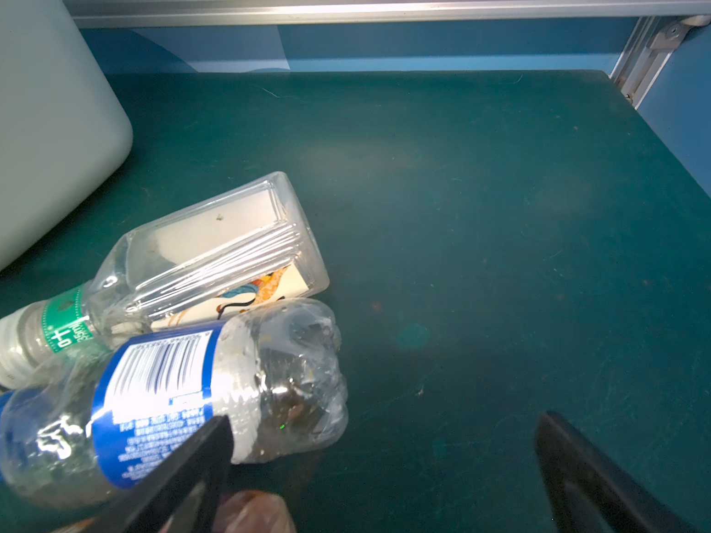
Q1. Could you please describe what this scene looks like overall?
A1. Two clear plastic containers lie on their sides on a dark green surface, with a large whitish object at the upper left. The right side of the surface is mostly empty, and blue panels with a metal rail stand at the back. Two dark gripper fingers reach in from the bottom edge.

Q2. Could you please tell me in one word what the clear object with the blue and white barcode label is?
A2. Bottle

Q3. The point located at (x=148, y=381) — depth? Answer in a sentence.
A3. The photo places the point located at (x=148, y=381) at a depth of 11.4 centimeters.

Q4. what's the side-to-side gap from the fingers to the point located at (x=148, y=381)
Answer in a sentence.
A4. Relative to the jaws, the side-to-side position of the point located at (x=148, y=381) is 8.4 centimeters to the left.

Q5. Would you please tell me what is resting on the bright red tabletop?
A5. The tabletop is dark green, not red; plastic bottles are on it.

